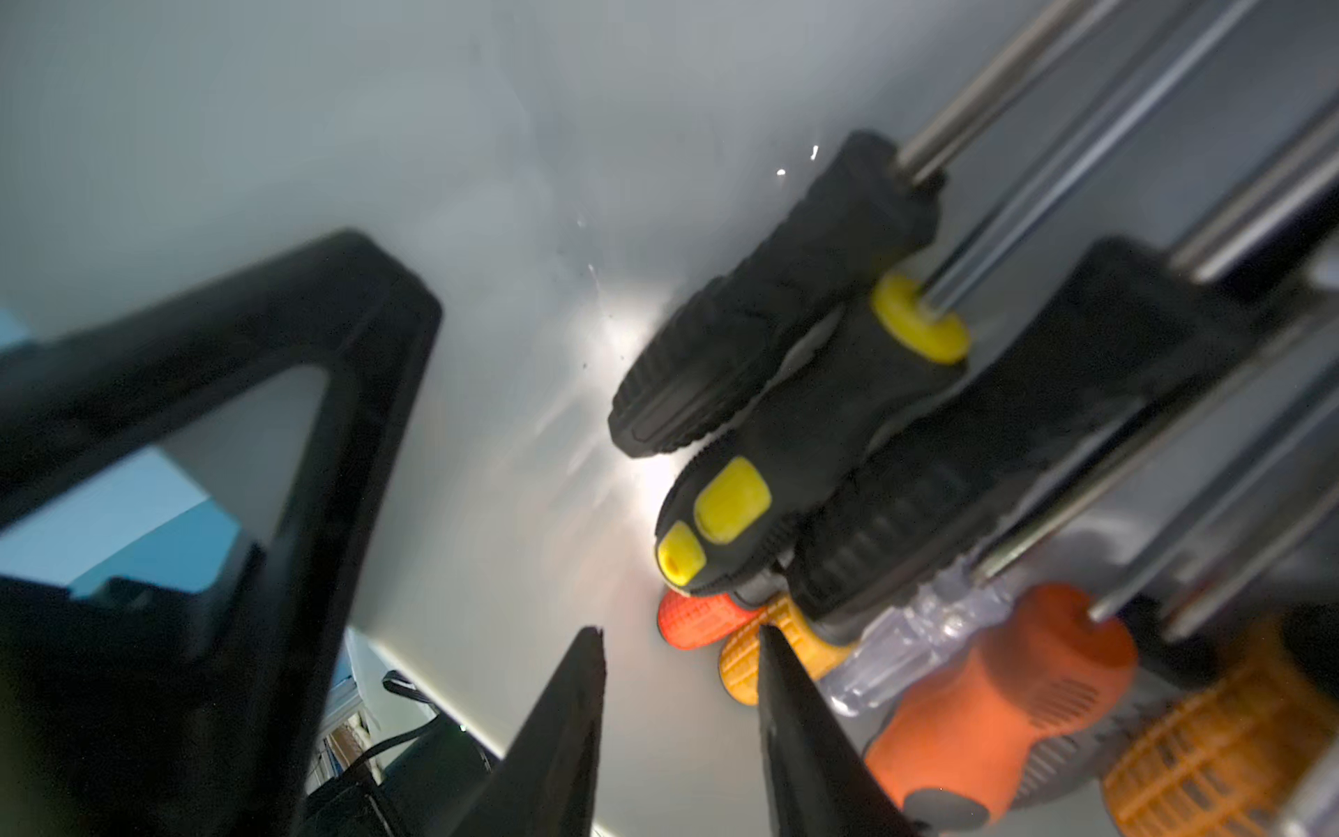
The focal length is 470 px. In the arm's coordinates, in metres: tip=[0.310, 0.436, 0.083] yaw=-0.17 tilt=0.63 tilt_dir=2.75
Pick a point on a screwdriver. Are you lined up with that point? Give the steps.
Screwdriver: pixel (867, 193)
Where the gripper would land if lowered straight down: (763, 584)
Error right in the image ≈ 0.019 m
Error up in the image ≈ 0.083 m
Image right, in the arm's axes = (cos(yaw), sin(yaw)) = (cos(-0.17), sin(-0.17)) = (0.986, -0.169)
Image up, in the arm's axes = (-sin(yaw), cos(yaw)) = (0.169, 0.986)
Move = error right × image right + error up × image up = 0.019 × (0.986, -0.169) + 0.083 × (0.169, 0.986) = (0.033, 0.079) m
New position = tip + move = (0.310, 0.436) + (0.033, 0.079) = (0.343, 0.515) m
Length of the move = √(0.033² + 0.079²) = 0.086 m
Lined up (within 0.02 m)? 0.086 ≥ 0.02, so no
